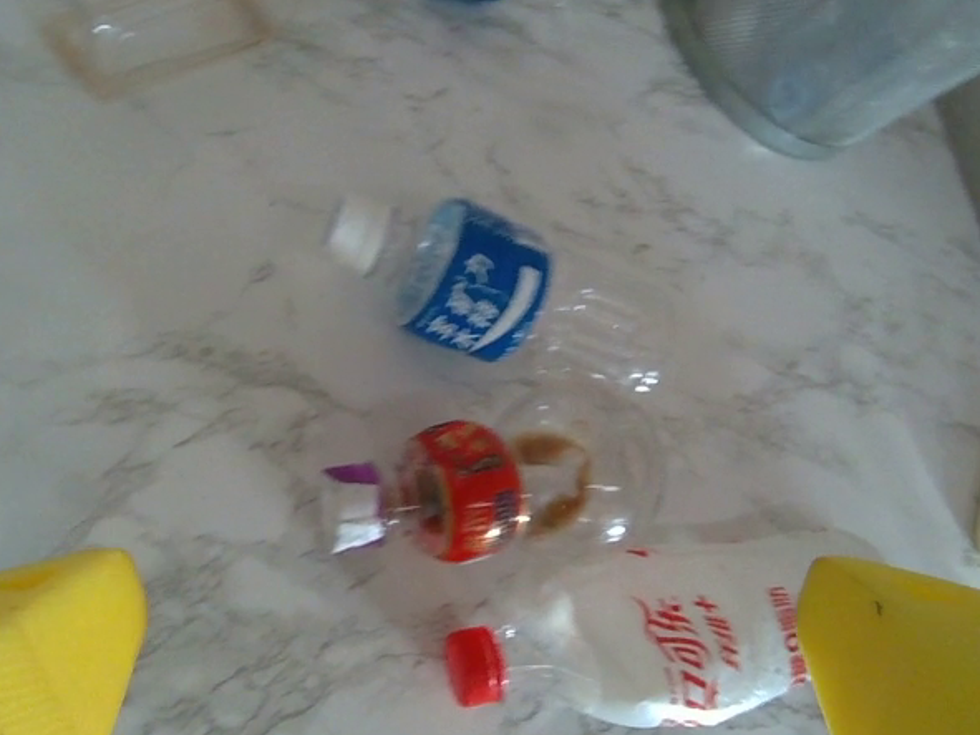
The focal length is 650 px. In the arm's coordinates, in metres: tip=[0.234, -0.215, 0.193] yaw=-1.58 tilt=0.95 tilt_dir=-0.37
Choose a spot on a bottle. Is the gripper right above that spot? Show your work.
Bottle: pixel (674, 636)
Where the gripper would land: (259, 605)
Gap right in the image ≈ 0.166 m
Gap up in the image ≈ -0.009 m
Image right, in the arm's axes = (cos(yaw), sin(yaw)) = (cos(-1.58), sin(-1.58)) = (-0.009, -1.000)
Image up, in the arm's axes = (-sin(yaw), cos(yaw)) = (1.000, -0.009)
Move = gap right * image right + gap up * image up = 0.166 * (-0.009, -1.000) + (-0.009) * (1.000, -0.009) = (-0.010, -0.166) m
New position = tip + move = (0.234, -0.215) + (-0.010, -0.166) = (0.224, -0.381) m
Length of the move = sqrt((-0.010)^2 + (-0.166)^2) = 0.166 m
Lined up (within 0.02 m)? 0.166 >= 0.02, so no
